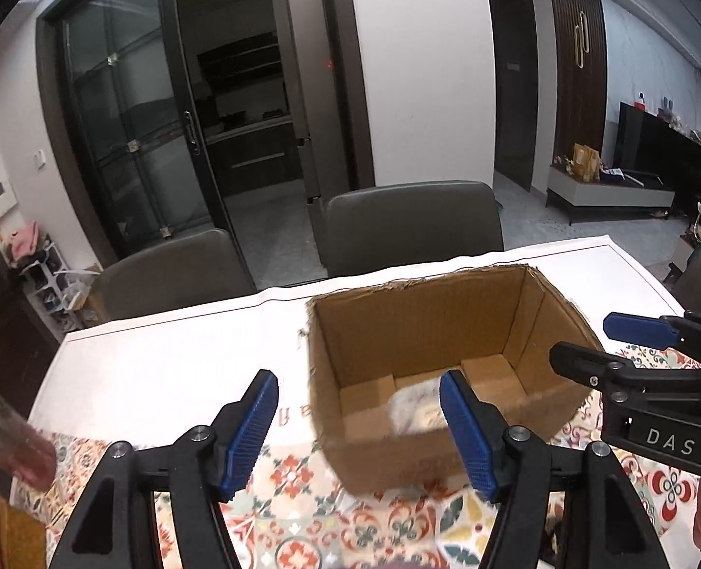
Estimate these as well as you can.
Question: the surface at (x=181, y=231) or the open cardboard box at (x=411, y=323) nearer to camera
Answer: The open cardboard box at (x=411, y=323)

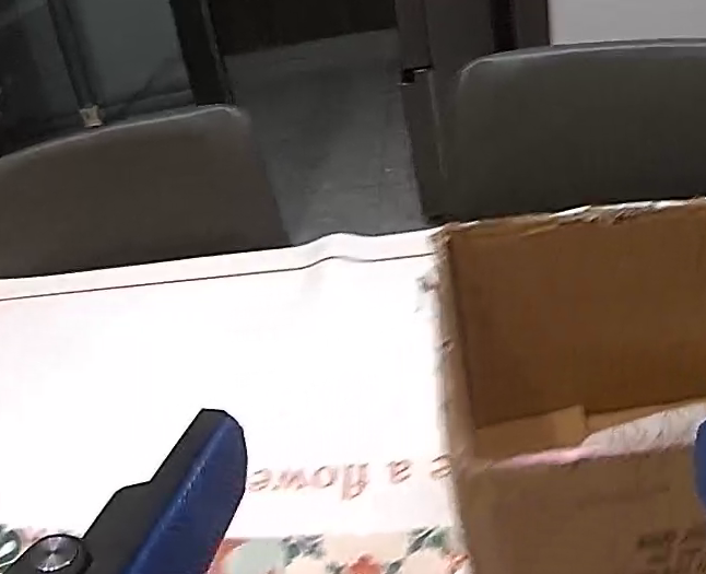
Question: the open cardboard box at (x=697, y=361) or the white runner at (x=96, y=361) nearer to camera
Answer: The open cardboard box

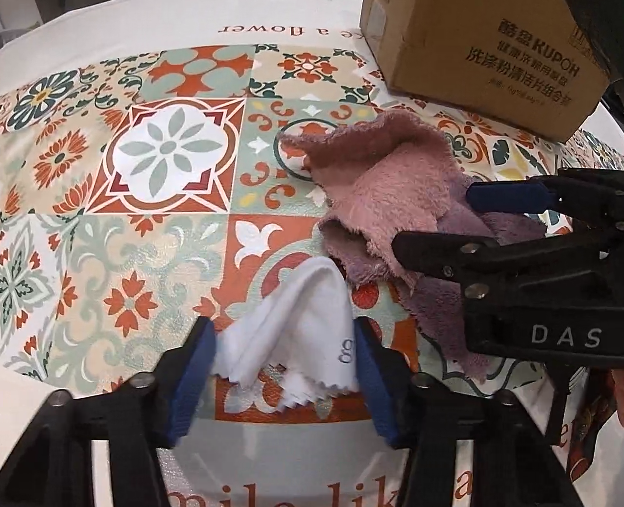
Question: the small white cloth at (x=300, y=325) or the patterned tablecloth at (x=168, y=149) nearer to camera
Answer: The small white cloth

